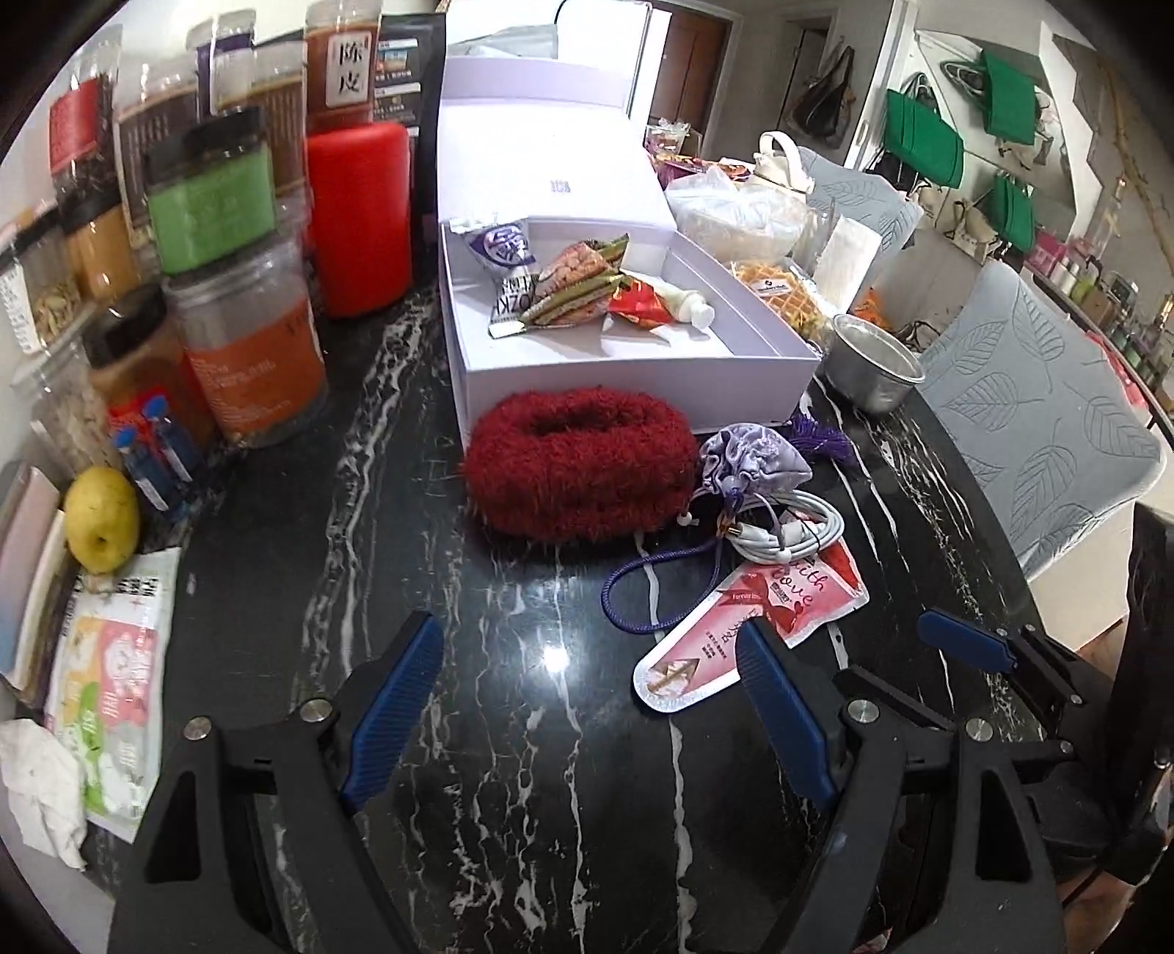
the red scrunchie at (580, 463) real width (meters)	0.07
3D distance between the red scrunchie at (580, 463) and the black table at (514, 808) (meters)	0.14
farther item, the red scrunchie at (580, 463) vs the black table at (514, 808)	red scrunchie
